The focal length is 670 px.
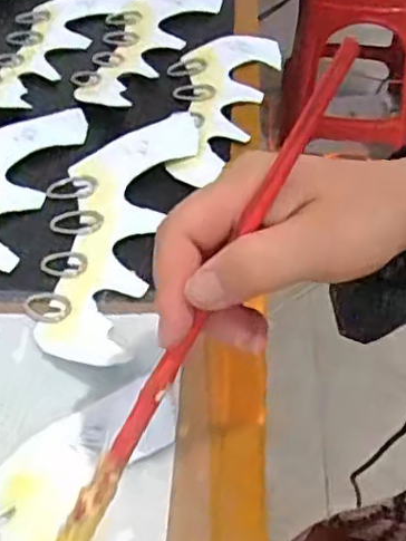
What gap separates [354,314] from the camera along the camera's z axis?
0.32 m

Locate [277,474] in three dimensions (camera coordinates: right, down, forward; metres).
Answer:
(0.132, 0.357, 1.210)

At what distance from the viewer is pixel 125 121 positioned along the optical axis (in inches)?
20.40

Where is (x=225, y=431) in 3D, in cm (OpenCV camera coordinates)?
(1.2, 8.0, 34.7)

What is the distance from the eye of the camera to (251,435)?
34.9 cm

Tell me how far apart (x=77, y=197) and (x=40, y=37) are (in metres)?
0.23

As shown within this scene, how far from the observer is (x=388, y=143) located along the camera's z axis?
5.315ft

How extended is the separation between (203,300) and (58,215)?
0.773 feet

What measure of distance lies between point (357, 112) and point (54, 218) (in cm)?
134.6

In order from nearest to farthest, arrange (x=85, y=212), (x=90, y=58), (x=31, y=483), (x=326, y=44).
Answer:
(x=31, y=483) → (x=85, y=212) → (x=90, y=58) → (x=326, y=44)

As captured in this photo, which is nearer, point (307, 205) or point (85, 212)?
point (307, 205)

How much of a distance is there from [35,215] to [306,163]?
0.26 m

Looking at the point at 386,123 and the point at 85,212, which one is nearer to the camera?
the point at 85,212

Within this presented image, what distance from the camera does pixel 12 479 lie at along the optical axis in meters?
0.33

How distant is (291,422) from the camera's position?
3.898ft

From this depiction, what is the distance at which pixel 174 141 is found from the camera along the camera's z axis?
0.49 m

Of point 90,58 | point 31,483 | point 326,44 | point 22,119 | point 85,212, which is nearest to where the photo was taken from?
point 31,483

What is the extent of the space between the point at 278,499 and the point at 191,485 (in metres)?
0.93

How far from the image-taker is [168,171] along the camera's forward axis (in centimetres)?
48.2

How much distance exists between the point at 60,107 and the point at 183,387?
282mm

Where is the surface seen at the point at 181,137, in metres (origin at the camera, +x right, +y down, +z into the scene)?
(-0.016, -0.098, 0.493)

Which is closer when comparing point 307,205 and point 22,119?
point 307,205

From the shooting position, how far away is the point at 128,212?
450mm
